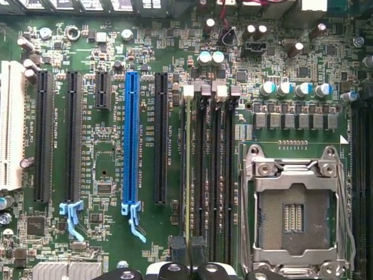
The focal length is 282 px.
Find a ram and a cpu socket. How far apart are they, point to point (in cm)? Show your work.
Ram: at (188, 170), depth ~ 19.9 cm
Cpu socket: at (295, 213), depth ~ 20.2 cm
Gap in the image plane ~ 8.4 cm
Depth gap = 20.2 - 19.9 = 0.3 cm
Total distance = sqrt(gap in the image plane**2 + depth gap**2) = sqrt(8.4**2 + 0.3**2) = 8.4 cm
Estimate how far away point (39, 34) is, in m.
0.20
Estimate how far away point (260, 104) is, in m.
0.21
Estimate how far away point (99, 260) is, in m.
0.20
